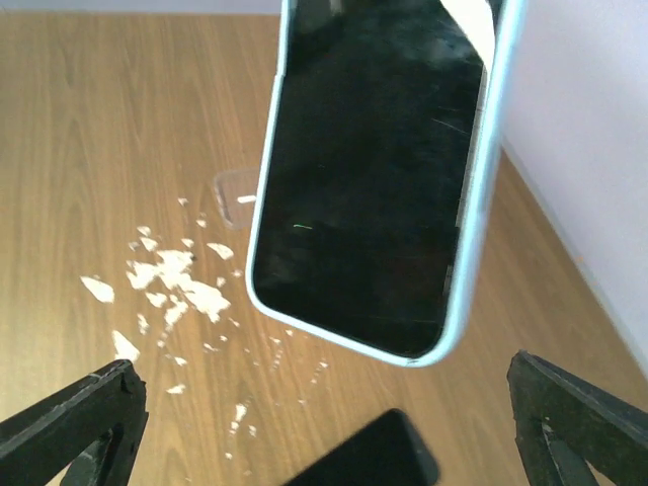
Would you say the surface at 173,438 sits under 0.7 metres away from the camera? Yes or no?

Yes.

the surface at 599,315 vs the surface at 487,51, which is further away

The surface at 599,315.

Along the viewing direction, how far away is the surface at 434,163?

0.106 metres.

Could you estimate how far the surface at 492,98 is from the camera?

0.096 metres.

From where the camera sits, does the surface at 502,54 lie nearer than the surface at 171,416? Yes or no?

Yes.

